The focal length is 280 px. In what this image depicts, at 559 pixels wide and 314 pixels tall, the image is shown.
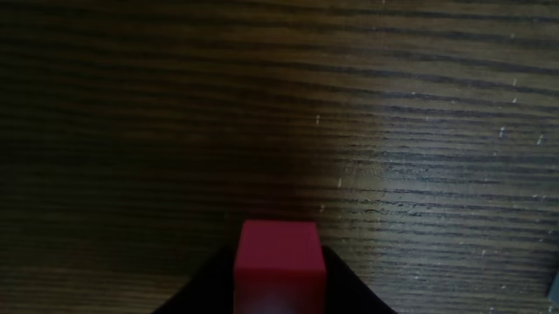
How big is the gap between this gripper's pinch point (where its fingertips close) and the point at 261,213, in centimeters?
1.7

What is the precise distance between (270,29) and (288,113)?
27mm

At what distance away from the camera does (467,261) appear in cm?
10.5

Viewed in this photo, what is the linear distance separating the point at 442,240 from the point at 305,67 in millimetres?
80

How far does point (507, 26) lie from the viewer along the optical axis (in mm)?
85

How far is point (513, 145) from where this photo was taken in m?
0.094

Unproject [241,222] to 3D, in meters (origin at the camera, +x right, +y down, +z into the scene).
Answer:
(-0.012, 0.024, 0.103)

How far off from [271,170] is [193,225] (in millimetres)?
36

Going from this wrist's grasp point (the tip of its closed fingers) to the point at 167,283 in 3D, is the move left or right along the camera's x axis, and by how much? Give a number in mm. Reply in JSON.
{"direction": "left", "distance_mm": 42}

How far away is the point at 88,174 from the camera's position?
0.100 metres

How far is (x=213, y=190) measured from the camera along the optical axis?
0.330 feet

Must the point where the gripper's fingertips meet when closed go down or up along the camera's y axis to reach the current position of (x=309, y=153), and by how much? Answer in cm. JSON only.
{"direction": "up", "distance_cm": 3.7}

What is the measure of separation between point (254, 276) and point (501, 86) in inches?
3.79

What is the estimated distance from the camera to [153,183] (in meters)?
0.100

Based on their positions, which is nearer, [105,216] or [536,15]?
[536,15]

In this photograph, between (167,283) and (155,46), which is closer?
(155,46)

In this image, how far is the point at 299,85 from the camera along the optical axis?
91 mm

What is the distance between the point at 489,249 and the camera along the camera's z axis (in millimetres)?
104

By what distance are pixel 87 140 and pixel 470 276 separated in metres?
0.149

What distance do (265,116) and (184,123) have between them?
27 millimetres

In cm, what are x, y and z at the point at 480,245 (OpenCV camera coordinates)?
(7.7, 3.2, 10.4)

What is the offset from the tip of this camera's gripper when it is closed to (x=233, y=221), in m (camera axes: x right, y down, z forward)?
(-0.015, -0.013, 0.007)

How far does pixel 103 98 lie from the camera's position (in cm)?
9.3

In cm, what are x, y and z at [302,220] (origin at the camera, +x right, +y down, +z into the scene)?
(1.1, 2.3, 10.3)
